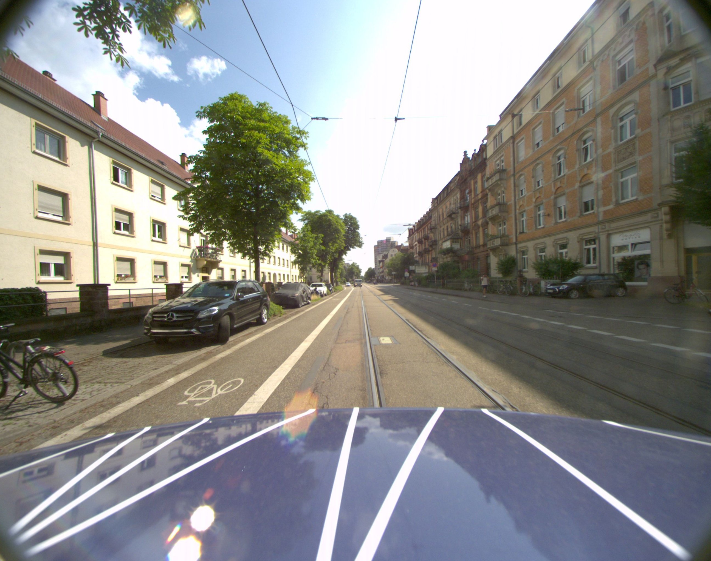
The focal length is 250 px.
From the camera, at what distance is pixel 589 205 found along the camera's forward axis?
18849 millimetres

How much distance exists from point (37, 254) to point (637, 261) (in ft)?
115

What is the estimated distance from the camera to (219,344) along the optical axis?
21.4 feet

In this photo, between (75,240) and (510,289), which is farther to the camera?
(510,289)

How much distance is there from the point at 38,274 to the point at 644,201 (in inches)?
1270

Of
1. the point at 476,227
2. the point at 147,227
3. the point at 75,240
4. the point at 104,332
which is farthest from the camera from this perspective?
the point at 476,227

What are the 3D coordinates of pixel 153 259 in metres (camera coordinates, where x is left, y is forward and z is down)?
(14.60, 17.95, -1.69)

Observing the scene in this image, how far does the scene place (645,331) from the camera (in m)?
6.96

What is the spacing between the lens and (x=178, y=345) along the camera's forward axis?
7.18 meters

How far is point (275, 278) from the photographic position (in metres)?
44.4

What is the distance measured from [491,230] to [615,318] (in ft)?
82.8

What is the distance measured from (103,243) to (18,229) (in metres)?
3.58

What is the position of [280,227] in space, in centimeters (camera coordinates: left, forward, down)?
(392, 1276, -286)

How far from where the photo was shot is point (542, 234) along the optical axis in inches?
923

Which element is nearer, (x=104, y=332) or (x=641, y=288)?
(x=104, y=332)

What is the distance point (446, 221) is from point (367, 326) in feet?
149

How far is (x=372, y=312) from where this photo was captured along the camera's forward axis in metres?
12.4

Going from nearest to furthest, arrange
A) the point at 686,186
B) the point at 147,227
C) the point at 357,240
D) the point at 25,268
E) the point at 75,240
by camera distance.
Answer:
the point at 686,186 < the point at 25,268 < the point at 75,240 < the point at 147,227 < the point at 357,240

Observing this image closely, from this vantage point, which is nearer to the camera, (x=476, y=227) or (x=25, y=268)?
(x=25, y=268)

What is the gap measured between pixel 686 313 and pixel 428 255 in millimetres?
54823

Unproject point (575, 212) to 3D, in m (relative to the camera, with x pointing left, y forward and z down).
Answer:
(-17.29, 19.76, -5.63)

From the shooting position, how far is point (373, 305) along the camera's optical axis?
52.2ft

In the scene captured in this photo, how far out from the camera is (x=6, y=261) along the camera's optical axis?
1049 cm
